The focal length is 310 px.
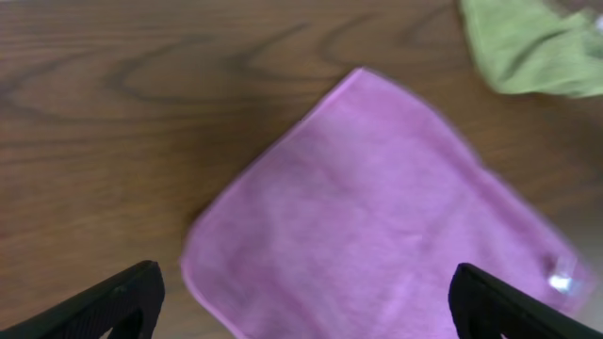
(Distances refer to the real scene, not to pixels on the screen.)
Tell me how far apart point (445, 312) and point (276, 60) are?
0.28 m

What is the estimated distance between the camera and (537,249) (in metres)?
0.30

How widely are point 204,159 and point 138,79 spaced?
0.09 meters

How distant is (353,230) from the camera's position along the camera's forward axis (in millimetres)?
269

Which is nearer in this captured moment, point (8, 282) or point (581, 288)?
point (8, 282)

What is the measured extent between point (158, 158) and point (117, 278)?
0.19 meters

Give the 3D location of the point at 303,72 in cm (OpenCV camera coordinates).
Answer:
(0.0, -9.8, 30.7)

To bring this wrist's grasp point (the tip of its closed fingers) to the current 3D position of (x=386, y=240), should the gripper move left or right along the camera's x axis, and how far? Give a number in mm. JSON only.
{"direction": "right", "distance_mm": 75}

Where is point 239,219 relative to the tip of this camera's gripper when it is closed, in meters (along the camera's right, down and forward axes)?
(-0.051, 0.007, 0.155)

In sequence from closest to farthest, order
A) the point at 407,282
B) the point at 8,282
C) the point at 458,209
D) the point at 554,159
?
1. the point at 8,282
2. the point at 407,282
3. the point at 458,209
4. the point at 554,159

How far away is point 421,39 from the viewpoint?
1.170 feet

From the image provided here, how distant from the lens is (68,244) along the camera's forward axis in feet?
0.72

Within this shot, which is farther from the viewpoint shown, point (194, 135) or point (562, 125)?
point (562, 125)

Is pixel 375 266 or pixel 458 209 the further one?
pixel 458 209

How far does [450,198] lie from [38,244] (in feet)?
1.13

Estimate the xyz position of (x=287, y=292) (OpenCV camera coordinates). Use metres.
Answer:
(-0.013, 0.097, 0.242)

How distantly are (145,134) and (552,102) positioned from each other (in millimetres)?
458

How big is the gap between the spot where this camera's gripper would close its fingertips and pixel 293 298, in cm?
16.1

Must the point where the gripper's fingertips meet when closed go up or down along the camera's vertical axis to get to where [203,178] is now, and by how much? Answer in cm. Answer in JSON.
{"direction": "up", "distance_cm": 2.7}

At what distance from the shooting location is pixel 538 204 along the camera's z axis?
322 mm

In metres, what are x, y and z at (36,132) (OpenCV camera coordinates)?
(-0.210, -0.030, 0.237)

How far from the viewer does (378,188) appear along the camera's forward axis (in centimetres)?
28.6

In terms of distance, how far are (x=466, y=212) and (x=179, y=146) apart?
0.28 m

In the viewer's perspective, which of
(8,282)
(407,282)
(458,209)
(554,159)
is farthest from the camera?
(554,159)

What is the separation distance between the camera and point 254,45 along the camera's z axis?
0.999 ft

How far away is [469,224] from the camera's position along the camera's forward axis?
295mm

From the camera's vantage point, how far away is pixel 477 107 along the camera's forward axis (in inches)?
13.52
